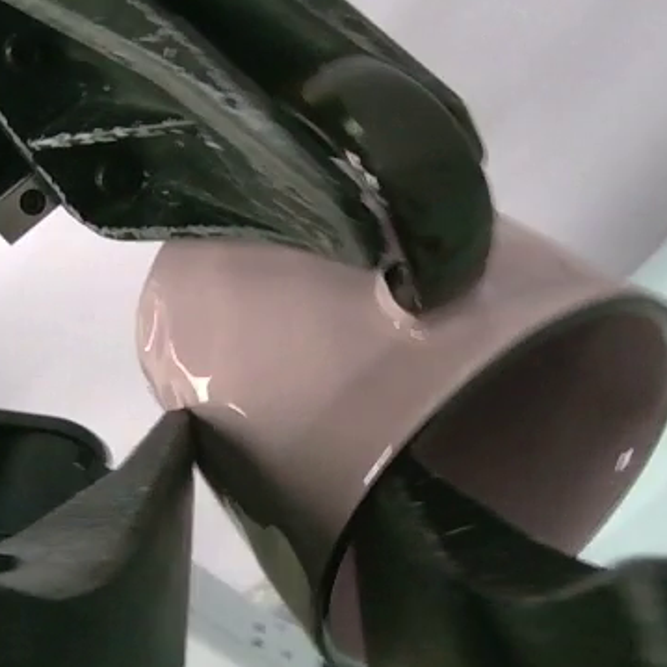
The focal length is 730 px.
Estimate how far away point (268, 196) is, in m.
0.114
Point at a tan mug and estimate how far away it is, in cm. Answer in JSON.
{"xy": [530, 391], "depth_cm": 16.0}
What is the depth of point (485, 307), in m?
0.108
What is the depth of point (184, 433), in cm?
12.8
